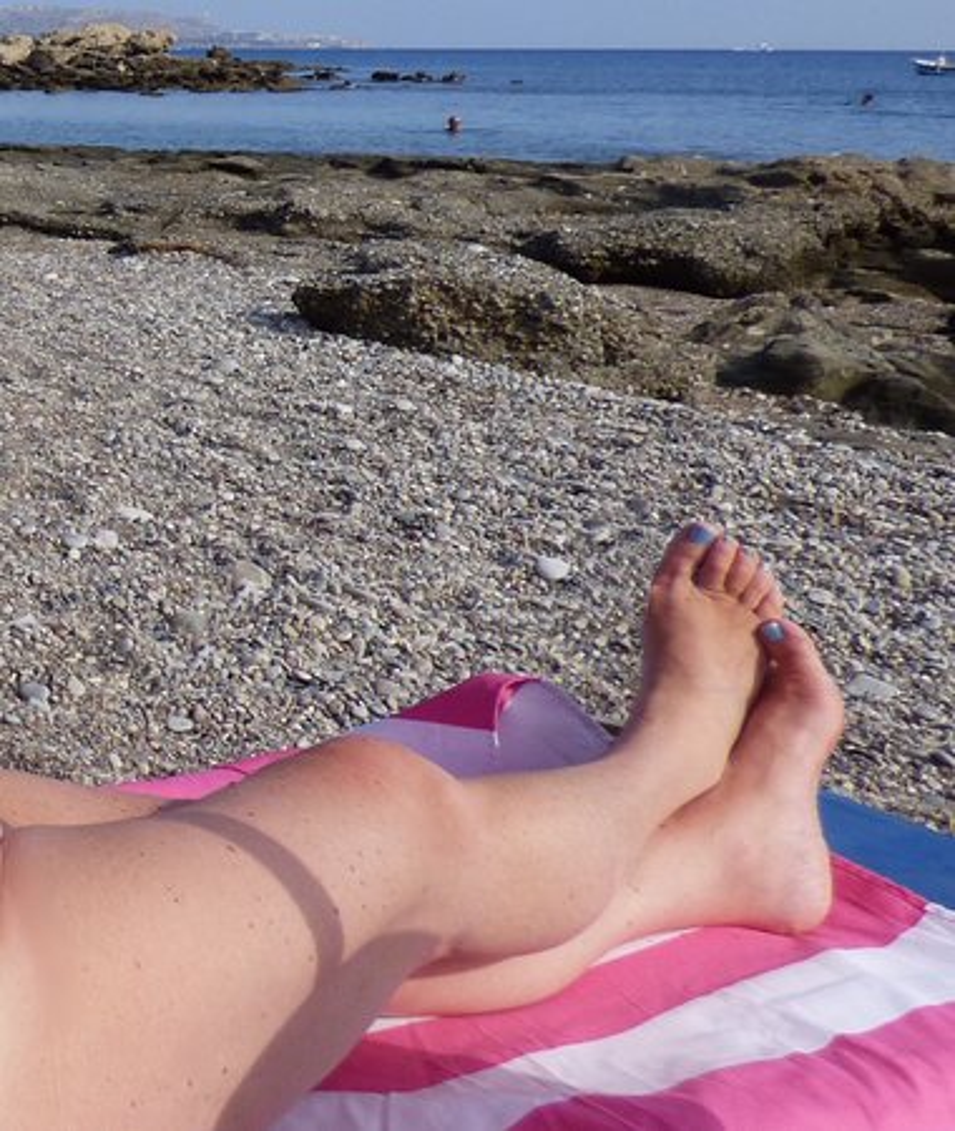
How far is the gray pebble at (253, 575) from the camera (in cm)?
369.2
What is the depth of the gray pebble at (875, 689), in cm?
335.4
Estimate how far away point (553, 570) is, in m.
3.85
